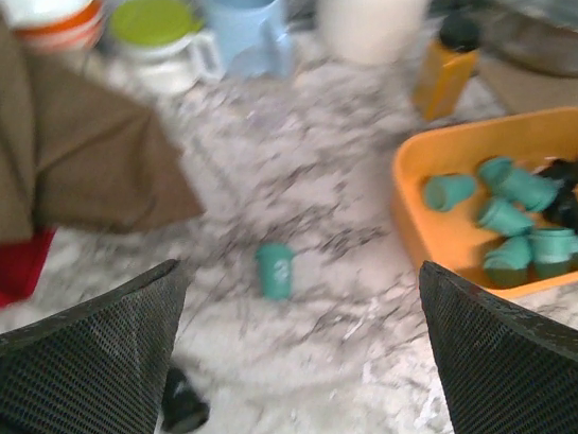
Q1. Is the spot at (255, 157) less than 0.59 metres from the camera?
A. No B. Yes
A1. B. Yes

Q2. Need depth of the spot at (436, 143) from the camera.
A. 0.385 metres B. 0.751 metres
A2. A. 0.385 metres

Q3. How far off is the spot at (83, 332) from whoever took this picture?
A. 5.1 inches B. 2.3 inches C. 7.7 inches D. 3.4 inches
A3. D. 3.4 inches

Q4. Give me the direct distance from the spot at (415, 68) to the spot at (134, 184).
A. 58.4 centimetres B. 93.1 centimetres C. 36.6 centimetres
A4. C. 36.6 centimetres

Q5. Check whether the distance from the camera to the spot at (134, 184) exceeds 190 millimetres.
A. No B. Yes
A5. B. Yes

